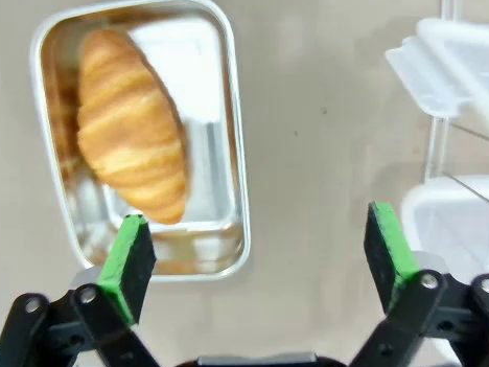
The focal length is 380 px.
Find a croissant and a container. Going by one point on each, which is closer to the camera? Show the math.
Croissant: at (132, 145), depth ≈ 23.3 cm
Container: at (183, 33), depth ≈ 26.1 cm
Compare the depths: 23.3 < 26.1
Closer to the camera: croissant
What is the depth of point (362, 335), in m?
0.333
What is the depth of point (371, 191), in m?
0.293
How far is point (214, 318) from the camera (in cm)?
32.5
